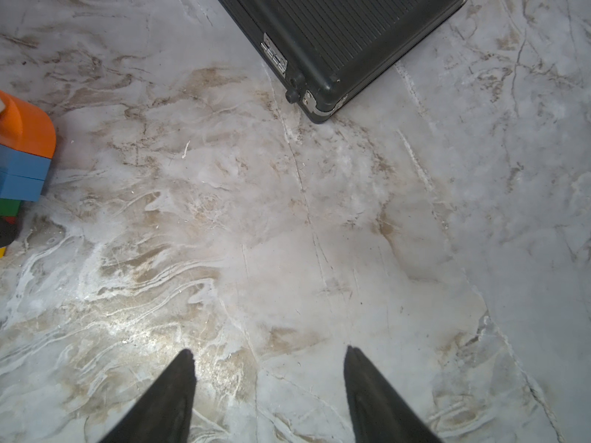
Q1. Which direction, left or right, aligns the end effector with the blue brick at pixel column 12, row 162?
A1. left

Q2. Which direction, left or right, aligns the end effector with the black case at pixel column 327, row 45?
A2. right

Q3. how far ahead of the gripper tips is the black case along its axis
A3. 175 mm

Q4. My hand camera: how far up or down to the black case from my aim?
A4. 116 mm up

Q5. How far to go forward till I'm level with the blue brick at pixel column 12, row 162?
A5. 134 mm

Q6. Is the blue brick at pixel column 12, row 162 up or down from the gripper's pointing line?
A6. up

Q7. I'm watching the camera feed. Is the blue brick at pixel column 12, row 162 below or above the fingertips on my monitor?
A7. above

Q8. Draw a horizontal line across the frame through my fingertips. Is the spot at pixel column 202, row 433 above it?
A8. no

